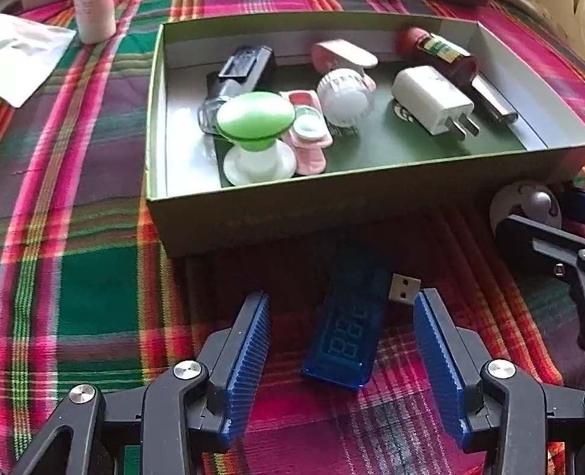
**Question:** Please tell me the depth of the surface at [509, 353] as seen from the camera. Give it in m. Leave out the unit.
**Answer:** 0.128

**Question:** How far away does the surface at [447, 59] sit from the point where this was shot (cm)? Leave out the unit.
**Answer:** 19.7

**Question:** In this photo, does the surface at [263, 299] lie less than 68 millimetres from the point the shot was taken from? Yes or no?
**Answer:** no

